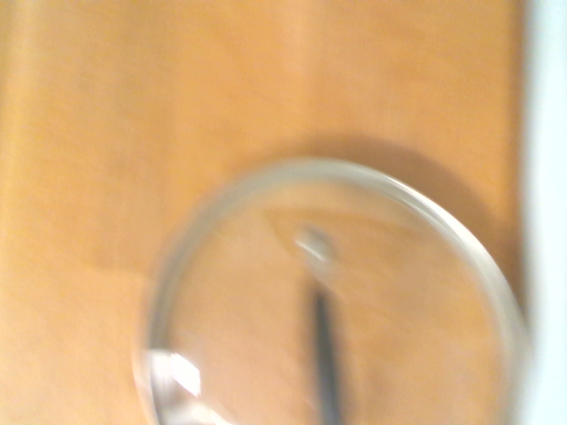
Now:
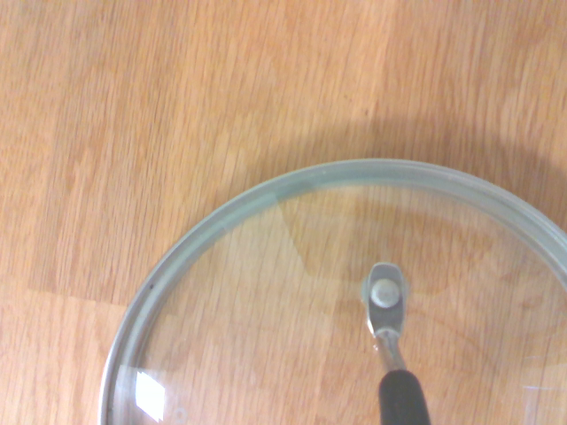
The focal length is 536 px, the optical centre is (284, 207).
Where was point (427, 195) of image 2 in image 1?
[339, 180]
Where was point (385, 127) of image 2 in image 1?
[309, 139]
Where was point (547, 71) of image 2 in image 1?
[411, 95]
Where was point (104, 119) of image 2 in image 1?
[129, 147]
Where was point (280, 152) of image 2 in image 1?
[242, 160]
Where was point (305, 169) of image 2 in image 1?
[257, 168]
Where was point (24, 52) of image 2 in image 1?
[79, 110]
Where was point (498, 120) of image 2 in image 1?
[382, 129]
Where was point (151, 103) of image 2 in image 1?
[159, 135]
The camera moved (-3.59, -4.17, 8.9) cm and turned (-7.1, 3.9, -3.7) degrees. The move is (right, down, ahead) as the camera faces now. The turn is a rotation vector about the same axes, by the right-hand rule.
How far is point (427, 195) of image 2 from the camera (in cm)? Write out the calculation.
In image 1: (339, 180)
Lens distortion: small
With the camera's turn undone = (339, 180) rotated by (7.1, -3.9, 3.7) degrees = (307, 115)
Shift in x = 307 - 427 = -120 px
Pixels from centre = 307 - 284 = 23 px
Depth = (focal length · move right - pixels from centre · move ahead) / shift = (536 · (-3.59) - 23 · 8.9) / (-120) = (-1924.24 - 204.7) / (-120) = -2128.94 / (-120) = 17.7 cm
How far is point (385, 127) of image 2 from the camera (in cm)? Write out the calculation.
In image 1: (309, 139)
Lens distortion: small
With the camera's turn undone = (309, 139) rotated by (7.1, -3.9, 3.7) degrees = (279, 71)
Shift in x = 279 - 385 = -106 px
Pixels from centre = 279 - 284 = -5 px
Depth = (focal length · move right - pixels from centre · move ahead) / shift = (536 · (-3.59) - (-5) · 8.9) / (-106) = (-1924.24 - (-44.5)) / (-106) = -1879.74 / (-106) = 17.7 cm
